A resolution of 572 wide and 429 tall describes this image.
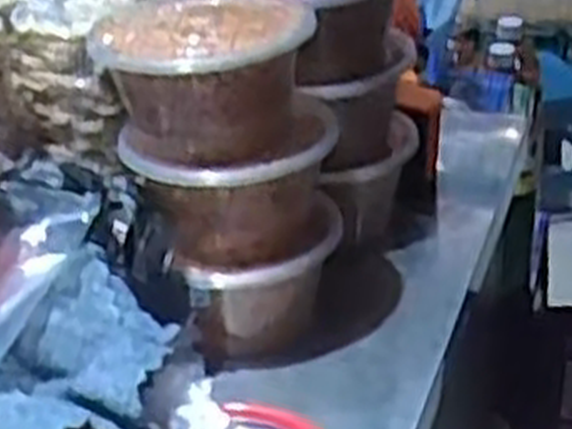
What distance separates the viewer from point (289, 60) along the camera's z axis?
552mm

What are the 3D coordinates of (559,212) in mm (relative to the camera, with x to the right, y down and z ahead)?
(522, -4, 2248)

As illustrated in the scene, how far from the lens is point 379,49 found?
67.5 cm

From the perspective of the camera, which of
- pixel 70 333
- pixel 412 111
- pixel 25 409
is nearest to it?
pixel 25 409

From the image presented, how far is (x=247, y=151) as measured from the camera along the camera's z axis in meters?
0.587

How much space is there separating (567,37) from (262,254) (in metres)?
2.076

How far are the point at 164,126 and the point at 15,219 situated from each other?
0.091 meters

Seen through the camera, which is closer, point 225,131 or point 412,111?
point 225,131

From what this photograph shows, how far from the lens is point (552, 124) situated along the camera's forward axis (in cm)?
225.8

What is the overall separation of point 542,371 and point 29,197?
563mm

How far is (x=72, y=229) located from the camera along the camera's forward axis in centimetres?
57.6

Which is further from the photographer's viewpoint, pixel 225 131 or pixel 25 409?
pixel 225 131

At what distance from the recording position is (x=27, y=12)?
623 millimetres

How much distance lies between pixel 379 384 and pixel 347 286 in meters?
0.114

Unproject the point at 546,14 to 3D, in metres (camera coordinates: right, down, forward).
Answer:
(0.559, -0.431, 2.509)

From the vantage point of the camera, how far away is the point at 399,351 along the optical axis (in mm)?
618

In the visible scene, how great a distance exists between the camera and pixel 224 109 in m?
0.560

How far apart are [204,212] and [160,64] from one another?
0.086 metres

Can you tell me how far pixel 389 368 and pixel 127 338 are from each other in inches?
5.54

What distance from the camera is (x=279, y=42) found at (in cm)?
55.6

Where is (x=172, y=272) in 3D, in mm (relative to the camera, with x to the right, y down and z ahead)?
(-56, 29, 580)

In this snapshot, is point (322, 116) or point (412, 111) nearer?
point (322, 116)

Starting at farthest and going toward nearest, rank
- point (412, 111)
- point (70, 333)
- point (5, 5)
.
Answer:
1. point (412, 111)
2. point (5, 5)
3. point (70, 333)
